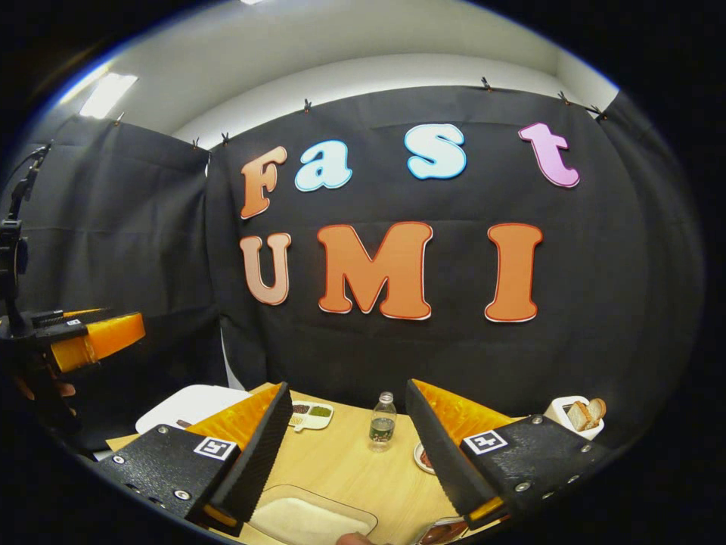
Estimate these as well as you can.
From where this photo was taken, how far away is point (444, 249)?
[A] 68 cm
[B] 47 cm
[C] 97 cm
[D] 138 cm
[A] 68 cm

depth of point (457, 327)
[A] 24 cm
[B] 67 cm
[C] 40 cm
[B] 67 cm

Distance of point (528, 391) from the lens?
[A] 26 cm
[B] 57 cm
[B] 57 cm

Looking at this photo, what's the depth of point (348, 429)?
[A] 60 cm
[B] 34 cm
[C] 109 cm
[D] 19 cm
[A] 60 cm

